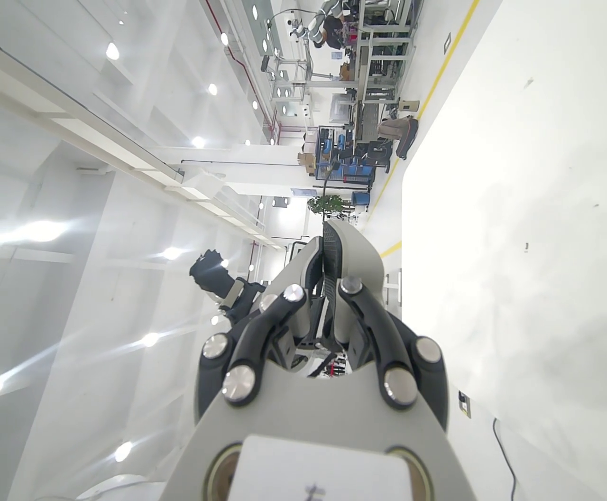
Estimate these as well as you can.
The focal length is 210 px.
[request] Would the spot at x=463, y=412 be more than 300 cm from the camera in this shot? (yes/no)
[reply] No.
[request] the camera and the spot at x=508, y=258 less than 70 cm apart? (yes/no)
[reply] Yes.
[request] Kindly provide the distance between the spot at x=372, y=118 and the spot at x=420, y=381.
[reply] 452 cm.
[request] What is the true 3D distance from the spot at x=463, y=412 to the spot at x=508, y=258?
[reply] 167 cm.
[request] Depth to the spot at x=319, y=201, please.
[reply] 612 cm.
